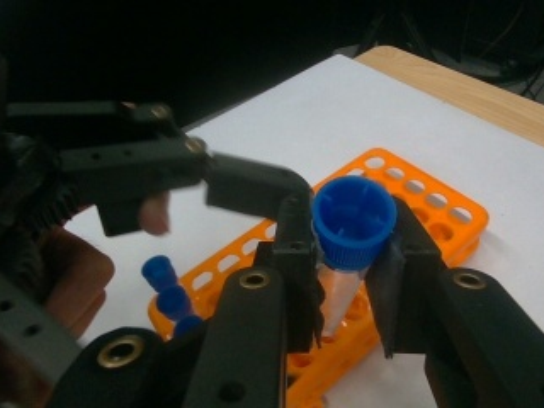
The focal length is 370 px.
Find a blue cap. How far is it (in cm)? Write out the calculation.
Pixel: (352, 206)
Opposite edges: (354, 177), (354, 269)
Size in pixels = 269 - 177 = 92 px
Physical size ≈ 2.1 cm
Distance = focal length * physical size / size in pixels = 370 * 2.1 / 92 = 8.4 cm
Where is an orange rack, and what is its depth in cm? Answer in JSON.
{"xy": [453, 216], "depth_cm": 28.6}
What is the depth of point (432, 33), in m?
1.446
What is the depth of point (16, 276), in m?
0.107
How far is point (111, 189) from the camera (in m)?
0.142
